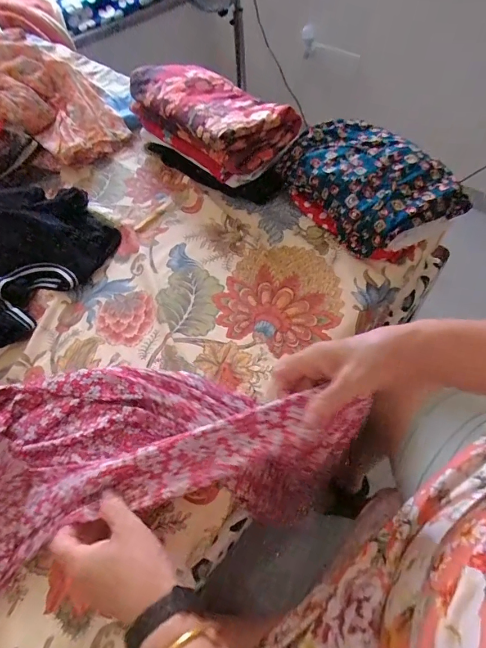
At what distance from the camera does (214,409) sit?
0.473 metres

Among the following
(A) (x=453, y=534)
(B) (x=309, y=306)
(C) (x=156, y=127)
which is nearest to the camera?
(A) (x=453, y=534)

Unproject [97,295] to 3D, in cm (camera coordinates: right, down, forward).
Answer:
(-22.4, -4.4, 59.6)

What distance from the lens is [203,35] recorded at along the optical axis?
1266mm

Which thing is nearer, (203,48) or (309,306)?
(309,306)

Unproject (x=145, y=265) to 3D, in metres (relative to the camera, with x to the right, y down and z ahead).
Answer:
(-0.153, -0.092, 0.612)

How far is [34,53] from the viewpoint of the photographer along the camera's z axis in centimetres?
74.8

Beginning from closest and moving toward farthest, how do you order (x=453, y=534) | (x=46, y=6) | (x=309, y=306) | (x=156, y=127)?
(x=453, y=534), (x=309, y=306), (x=156, y=127), (x=46, y=6)

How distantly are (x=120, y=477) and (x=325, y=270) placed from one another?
391 mm

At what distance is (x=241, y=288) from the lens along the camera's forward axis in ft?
1.911

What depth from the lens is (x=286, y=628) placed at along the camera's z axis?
416 millimetres

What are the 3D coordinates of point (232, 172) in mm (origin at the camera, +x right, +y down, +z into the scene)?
(-18, -247, 635)

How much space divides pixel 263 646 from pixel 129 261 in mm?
528

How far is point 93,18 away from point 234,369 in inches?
56.69

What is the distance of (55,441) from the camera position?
46.0cm

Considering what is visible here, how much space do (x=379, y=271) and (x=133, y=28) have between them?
4.285 ft

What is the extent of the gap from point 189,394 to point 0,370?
265mm

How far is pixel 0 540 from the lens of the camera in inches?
15.57

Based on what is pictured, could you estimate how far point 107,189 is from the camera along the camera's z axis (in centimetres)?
72.6

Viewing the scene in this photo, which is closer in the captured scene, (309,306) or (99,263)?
(309,306)

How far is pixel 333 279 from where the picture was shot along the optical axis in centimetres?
57.0

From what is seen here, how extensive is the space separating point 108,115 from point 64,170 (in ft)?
0.493

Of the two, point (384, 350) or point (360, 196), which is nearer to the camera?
point (384, 350)
